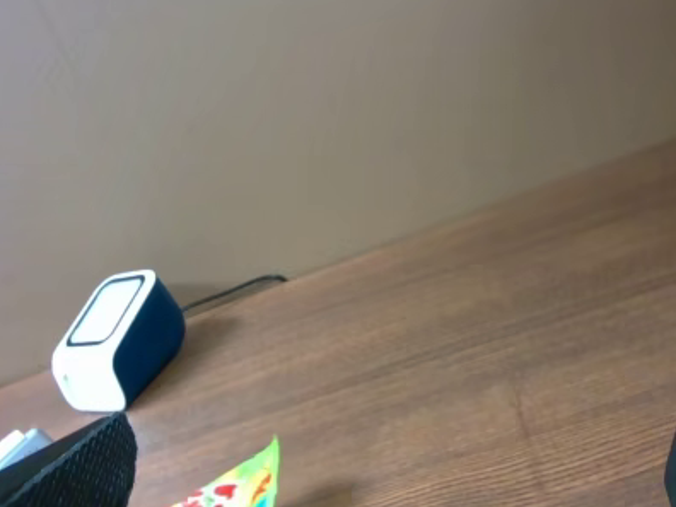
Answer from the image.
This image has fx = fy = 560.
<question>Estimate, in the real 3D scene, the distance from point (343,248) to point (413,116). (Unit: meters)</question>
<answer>0.170 meters</answer>
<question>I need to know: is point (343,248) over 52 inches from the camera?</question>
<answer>no</answer>
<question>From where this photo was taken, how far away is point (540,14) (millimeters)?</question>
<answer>527 millimeters</answer>
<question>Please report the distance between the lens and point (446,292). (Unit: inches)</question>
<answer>19.6 inches</answer>
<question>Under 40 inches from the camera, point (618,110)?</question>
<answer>yes</answer>
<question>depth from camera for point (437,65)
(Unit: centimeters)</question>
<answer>55.2 centimeters</answer>
